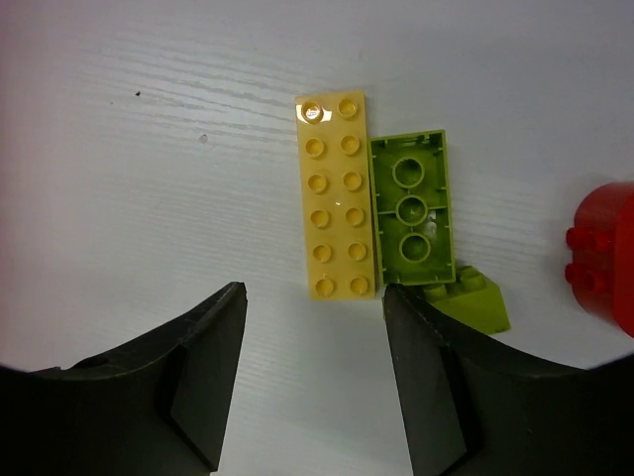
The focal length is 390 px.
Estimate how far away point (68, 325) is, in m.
0.216
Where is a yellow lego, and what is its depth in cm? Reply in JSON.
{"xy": [336, 198], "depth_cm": 17.6}
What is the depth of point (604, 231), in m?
0.151
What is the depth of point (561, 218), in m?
0.174
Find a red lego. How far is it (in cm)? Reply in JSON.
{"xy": [604, 258], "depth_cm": 15.1}
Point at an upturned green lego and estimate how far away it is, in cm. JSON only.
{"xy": [411, 212], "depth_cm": 16.7}
